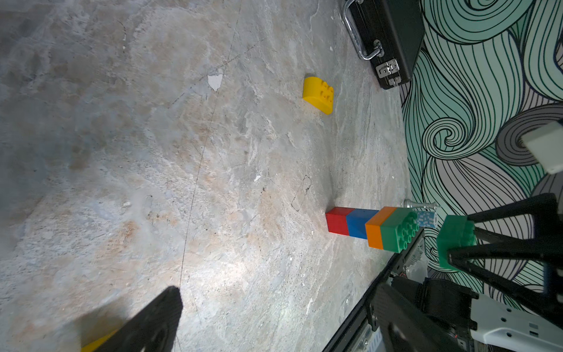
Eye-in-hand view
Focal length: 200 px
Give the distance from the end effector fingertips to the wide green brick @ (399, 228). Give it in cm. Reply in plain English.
My estimate: 21.2 cm.

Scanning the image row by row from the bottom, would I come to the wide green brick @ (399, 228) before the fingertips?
No.

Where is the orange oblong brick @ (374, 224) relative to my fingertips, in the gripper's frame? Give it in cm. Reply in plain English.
The gripper should go 12.7 cm to the right, 7.8 cm down and 14.4 cm forward.

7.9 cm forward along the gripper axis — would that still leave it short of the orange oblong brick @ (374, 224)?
Yes

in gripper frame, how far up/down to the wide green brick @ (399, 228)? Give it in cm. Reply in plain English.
The gripper's vertical error to the wide green brick @ (399, 228), expressed in its own frame, is 7.2 cm down.

